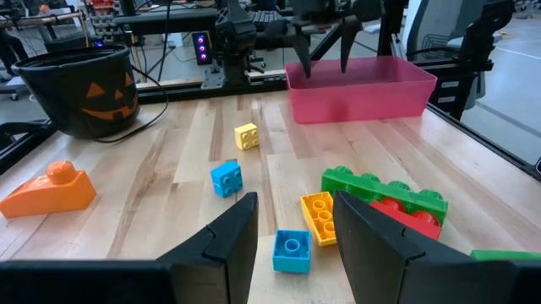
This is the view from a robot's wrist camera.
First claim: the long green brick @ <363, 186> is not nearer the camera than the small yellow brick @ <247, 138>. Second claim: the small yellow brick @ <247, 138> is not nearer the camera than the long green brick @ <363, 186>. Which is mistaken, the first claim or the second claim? the first claim
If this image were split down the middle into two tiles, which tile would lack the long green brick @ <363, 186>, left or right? left
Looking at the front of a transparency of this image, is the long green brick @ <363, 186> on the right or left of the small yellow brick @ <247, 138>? right
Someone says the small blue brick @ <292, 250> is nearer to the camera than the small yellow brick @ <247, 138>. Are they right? yes
